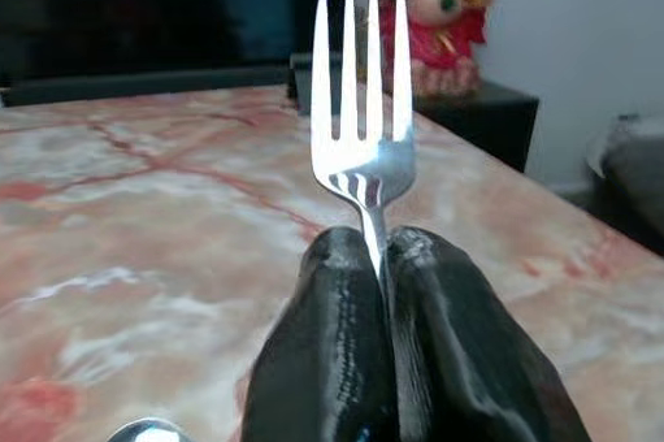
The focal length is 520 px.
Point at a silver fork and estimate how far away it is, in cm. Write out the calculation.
Pixel: (368, 169)
Opposite edges: (311, 147), (412, 142)
Size in pixels = √((412 - 311)² + (147 - 142)²) = 101 px
Real size ≈ 2.3 cm
Depth = focal length · real size / size in pixels = 520 · 2.3 / 101 = 11.8 cm
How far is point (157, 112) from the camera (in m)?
0.71
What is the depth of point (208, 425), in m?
0.21
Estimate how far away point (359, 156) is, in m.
0.12
